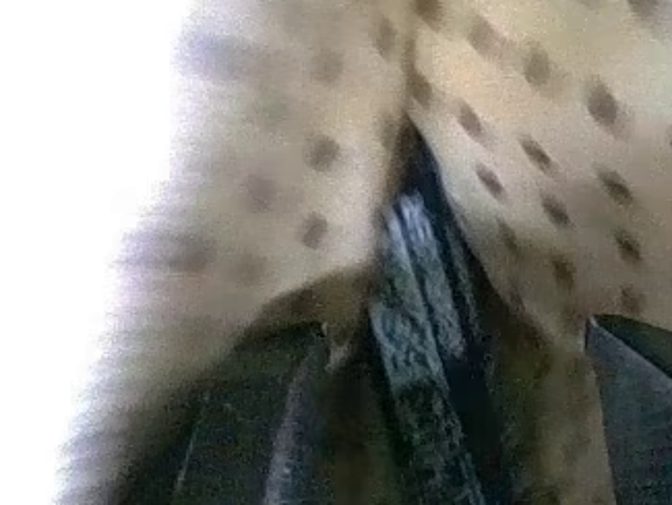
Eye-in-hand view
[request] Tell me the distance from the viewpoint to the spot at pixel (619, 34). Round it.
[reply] about 0.08 m
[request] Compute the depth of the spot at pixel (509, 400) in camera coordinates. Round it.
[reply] about 0.11 m
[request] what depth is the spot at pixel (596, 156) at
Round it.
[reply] about 0.09 m
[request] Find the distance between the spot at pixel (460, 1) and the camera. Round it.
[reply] about 0.09 m
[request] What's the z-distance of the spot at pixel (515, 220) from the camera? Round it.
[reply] about 0.10 m
